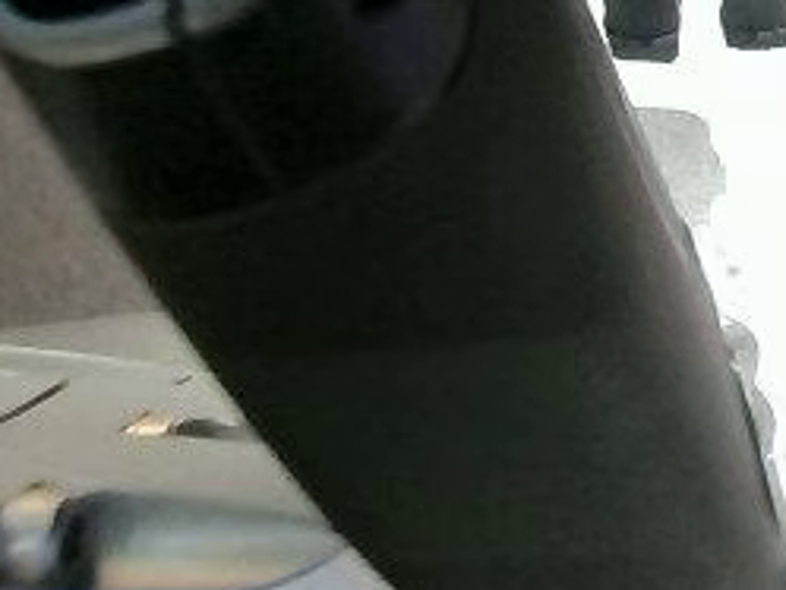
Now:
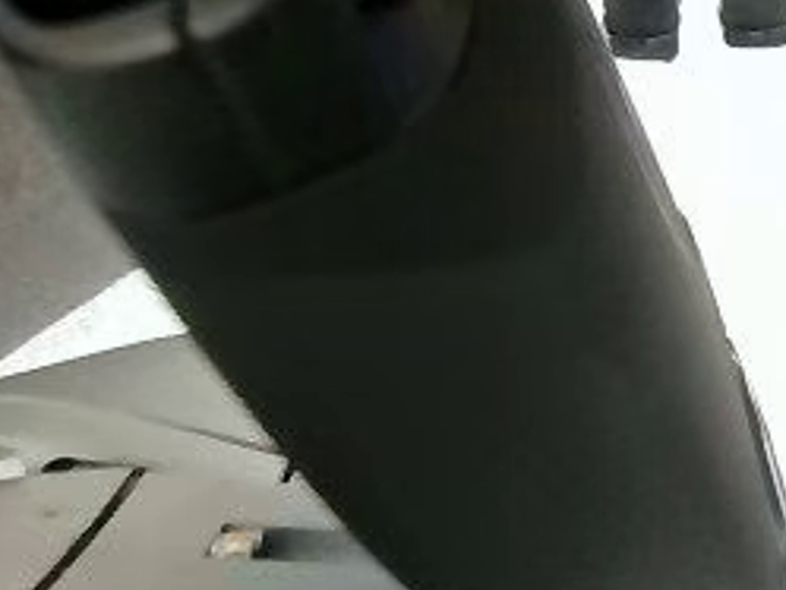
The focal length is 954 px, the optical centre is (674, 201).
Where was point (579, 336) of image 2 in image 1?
on the gripper
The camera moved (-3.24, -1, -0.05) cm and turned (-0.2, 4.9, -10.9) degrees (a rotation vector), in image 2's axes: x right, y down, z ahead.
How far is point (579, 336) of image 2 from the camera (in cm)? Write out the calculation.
In image 1: it moves with the camera, so can't triangulate
Depth ~ 6.7 cm
